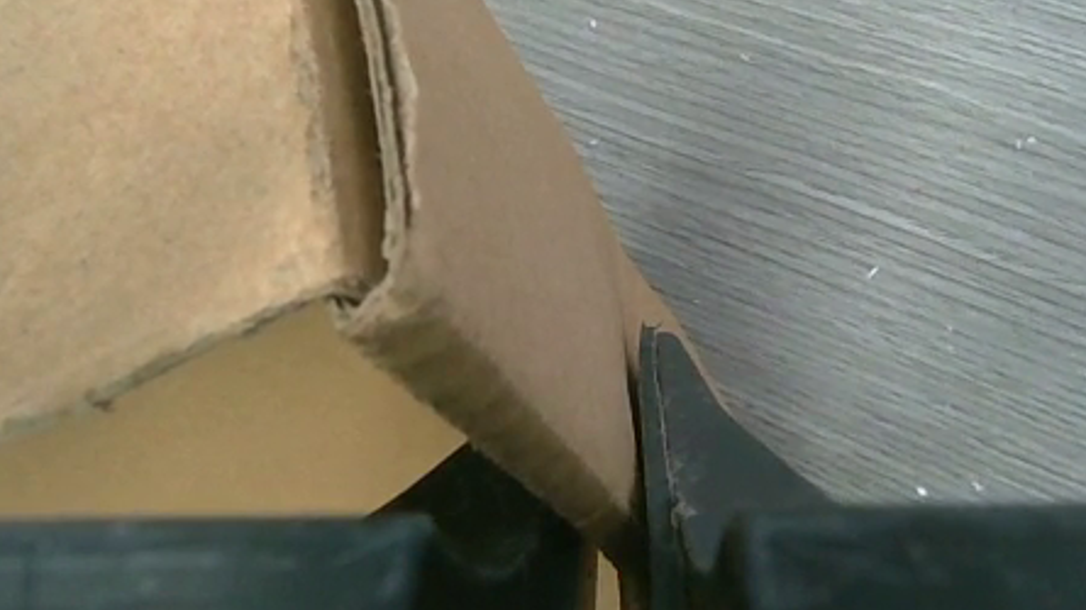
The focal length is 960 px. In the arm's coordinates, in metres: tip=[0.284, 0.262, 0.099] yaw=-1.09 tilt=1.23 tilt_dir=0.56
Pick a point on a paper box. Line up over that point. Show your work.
Paper box: pixel (154, 98)
Spot straight below the gripper: (614, 345)
Gap right in the picture ≈ -0.007 m
Gap up in the picture ≈ -0.004 m
Picture right, in the arm's axes = (cos(yaw), sin(yaw)) = (cos(-1.09), sin(-1.09)) = (0.462, -0.887)
Picture up, in the arm's axes = (-sin(yaw), cos(yaw)) = (0.887, 0.462)
Move = gap right × picture right + gap up × picture up = -0.007 × (0.462, -0.887) + (-0.004) × (0.887, 0.462) = (-0.007, 0.004) m
Goal = tip + move = (0.284, 0.262) + (-0.007, 0.004) = (0.277, 0.266) m
Length of the move = √((-0.007)² + 0.004²) = 0.008 m
Lined up to begin with (within 0.02 m)? 0.008 < 0.02, so yes
